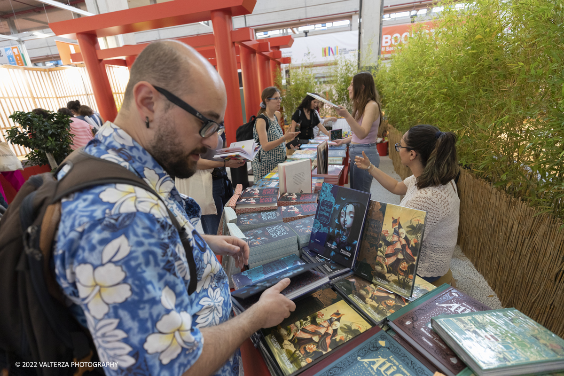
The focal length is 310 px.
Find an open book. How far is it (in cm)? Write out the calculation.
Location: (239, 151)
Opposite edges: (214, 155), (260, 147)
Size in pixels = sqrt((260 - 214)**2 + (155 - 147)**2) = 47 px
Real size ~ 23.1 cm
Distance from the camera = focal length * real size / size in pixels = 310 * 23.1 / 47 = 152.4 cm
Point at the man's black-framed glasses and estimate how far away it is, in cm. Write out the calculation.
Location: (191, 110)
Opposite edges: (152, 85), (216, 131)
Size in pixels = sqrt((216 - 152)**2 + (131 - 85)**2) = 79 px
Real size ~ 14.7 cm
Distance from the camera = focal length * real size / size in pixels = 310 * 14.7 / 79 = 57.7 cm
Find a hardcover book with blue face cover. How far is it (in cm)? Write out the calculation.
Location: (338, 223)
Opposite edges: (333, 260), (343, 187)
Size in pixels = sqrt((343 - 333)**2 + (260 - 187)**2) = 74 px
Real size ~ 22.2 cm
Distance from the camera = focal length * real size / size in pixels = 310 * 22.2 / 74 = 93.0 cm
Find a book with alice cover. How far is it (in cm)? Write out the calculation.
Location: (376, 297)
Opposite edges: (333, 285), (432, 289)
Size in pixels = sqrt((432 - 333)**2 + (289 - 285)**2) = 99 px
Real size ~ 25.6 cm
Distance from the camera = focal length * real size / size in pixels = 310 * 25.6 / 99 = 80.2 cm
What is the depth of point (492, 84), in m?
1.494
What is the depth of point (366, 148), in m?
2.056
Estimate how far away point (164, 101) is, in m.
0.542
